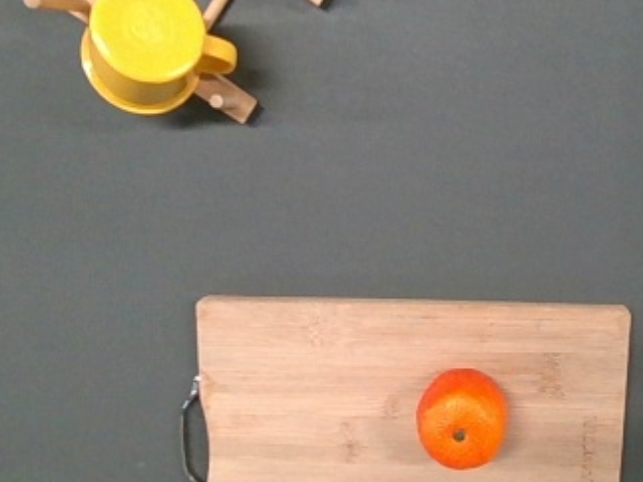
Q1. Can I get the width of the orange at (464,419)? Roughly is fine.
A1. ~7 centimeters

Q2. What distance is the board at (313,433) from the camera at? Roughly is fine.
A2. ~61 centimeters

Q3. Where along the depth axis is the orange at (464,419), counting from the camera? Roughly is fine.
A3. ~54 centimeters

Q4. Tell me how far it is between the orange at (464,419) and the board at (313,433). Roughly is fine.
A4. ~14 centimeters

